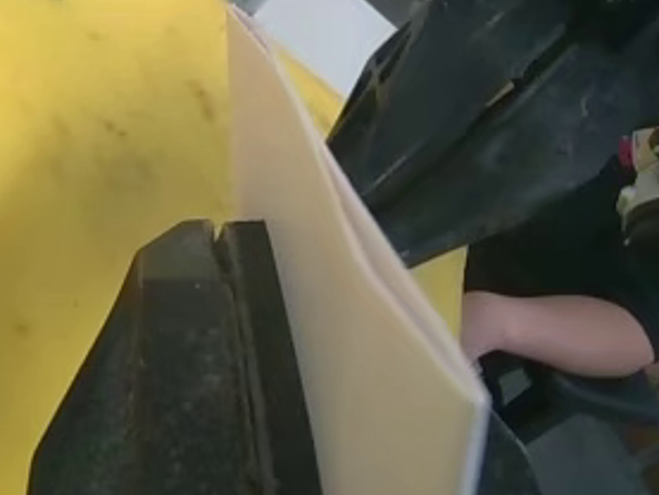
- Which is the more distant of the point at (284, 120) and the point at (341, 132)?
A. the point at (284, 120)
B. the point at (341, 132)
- B
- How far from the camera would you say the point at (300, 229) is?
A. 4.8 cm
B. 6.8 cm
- B
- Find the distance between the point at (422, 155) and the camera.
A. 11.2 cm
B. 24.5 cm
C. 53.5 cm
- A
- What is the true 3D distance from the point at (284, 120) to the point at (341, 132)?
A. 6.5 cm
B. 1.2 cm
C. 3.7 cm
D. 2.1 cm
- C
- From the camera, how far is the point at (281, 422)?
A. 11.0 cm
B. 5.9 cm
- B
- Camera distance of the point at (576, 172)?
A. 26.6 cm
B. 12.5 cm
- B
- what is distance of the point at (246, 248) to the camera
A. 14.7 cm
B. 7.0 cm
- B
